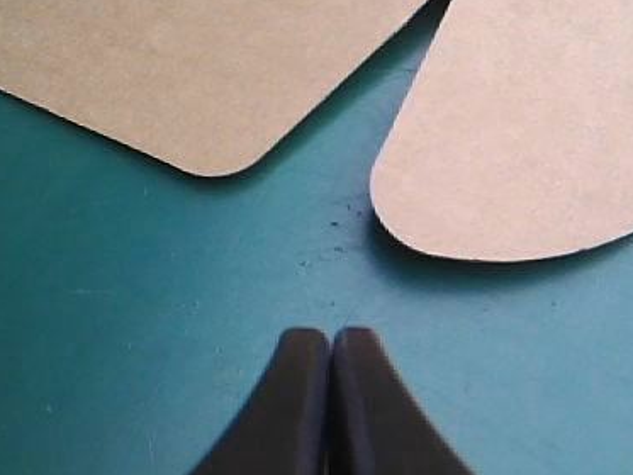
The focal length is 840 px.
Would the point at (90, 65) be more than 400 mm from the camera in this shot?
No
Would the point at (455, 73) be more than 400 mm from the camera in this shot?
No
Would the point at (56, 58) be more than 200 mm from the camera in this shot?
Yes
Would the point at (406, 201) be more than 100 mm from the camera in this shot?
Yes
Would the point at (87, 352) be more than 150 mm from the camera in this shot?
Yes
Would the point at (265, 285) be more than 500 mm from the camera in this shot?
No
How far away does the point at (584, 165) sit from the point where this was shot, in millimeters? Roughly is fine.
255
